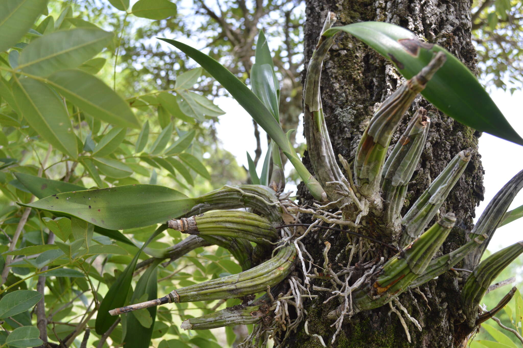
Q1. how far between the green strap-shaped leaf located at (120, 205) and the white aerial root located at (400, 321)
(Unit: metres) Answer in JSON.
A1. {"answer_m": 0.235}

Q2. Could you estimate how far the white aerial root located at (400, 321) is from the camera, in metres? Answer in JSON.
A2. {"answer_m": 0.327}

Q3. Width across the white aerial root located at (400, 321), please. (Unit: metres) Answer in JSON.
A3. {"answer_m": 0.004}

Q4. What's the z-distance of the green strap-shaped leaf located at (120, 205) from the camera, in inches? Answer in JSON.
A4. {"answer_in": 14.6}

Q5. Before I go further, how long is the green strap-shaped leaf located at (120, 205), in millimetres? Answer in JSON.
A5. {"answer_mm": 146}

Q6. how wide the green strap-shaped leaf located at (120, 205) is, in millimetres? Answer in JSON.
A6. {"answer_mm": 35}

